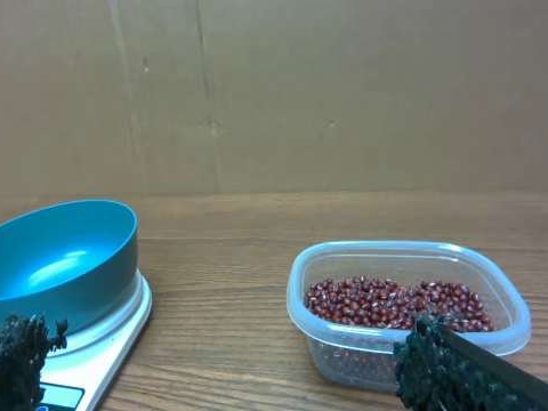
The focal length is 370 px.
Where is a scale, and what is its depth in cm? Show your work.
Location: (80, 370)
Opposite edges: (74, 332), (123, 362)
Span in pixels = √((123 − 74)² + (362 − 332)²) = 57 px
True span ≈ 4.9 cm
Depth = focal length × true span ÷ span in pixels = 370 × 4.9 ÷ 57 = 31.8 cm
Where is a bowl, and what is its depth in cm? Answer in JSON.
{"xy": [47, 267], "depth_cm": 40.6}
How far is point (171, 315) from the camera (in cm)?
38.2
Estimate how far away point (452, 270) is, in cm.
31.1
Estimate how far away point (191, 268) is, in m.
0.454
